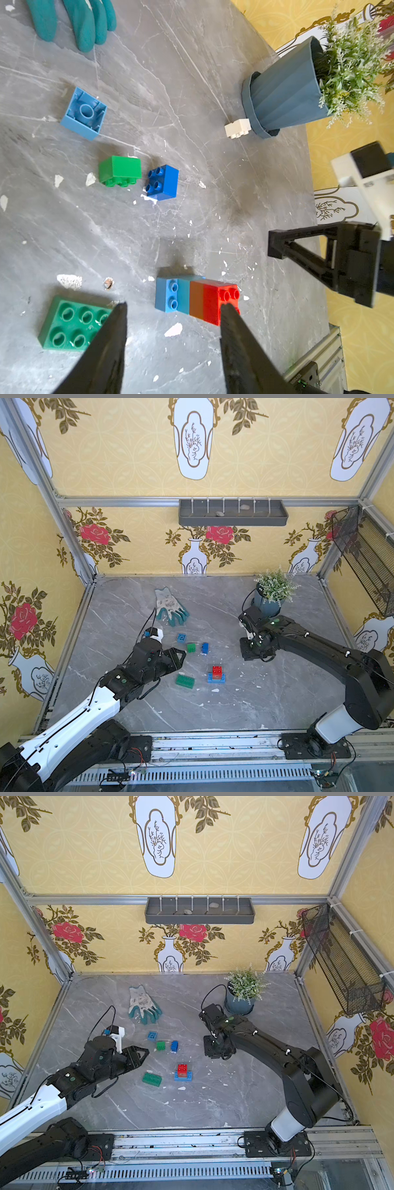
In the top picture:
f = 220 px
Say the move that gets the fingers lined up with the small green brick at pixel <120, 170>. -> left by 47mm, up by 11mm
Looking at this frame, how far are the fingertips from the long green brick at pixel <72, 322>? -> 120mm
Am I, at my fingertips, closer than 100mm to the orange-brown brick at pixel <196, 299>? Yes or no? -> no
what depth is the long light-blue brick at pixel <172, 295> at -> 241mm
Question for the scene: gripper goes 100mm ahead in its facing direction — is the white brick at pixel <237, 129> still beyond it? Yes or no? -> yes
